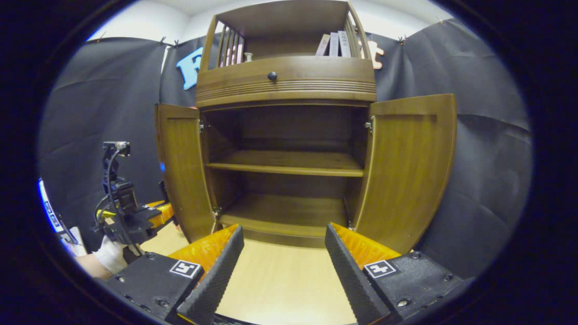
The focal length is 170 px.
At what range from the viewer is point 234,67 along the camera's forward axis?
1.358 ft

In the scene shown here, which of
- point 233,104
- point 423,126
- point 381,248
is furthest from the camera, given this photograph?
point 233,104

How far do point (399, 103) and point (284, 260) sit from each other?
25.93 inches

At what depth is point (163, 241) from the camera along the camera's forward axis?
50.3 cm

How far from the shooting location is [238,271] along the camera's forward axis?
1.484 ft

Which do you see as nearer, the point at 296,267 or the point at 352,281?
the point at 352,281

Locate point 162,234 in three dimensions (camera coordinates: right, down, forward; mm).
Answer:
(-599, 390, 544)

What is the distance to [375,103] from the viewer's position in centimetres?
35.9

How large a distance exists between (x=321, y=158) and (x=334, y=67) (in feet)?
1.24

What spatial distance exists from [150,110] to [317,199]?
1173mm

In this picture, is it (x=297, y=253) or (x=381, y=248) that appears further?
(x=297, y=253)

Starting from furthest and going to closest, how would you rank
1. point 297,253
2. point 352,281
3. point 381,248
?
point 297,253 → point 381,248 → point 352,281

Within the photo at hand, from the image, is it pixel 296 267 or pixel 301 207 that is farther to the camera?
pixel 301 207

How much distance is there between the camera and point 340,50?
547 millimetres

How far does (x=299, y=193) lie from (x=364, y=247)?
81.8 centimetres

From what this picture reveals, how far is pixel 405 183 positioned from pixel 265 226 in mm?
542

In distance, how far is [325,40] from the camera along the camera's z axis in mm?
526

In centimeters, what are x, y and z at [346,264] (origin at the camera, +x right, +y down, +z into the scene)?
(3.9, 7.7, 8.6)

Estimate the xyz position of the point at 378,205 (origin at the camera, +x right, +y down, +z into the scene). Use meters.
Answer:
(0.225, 0.122, 0.360)

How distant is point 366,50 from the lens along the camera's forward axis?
0.34m

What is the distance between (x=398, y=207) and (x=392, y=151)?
0.13 meters

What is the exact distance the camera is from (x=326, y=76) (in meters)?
0.38

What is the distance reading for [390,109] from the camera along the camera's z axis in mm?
289
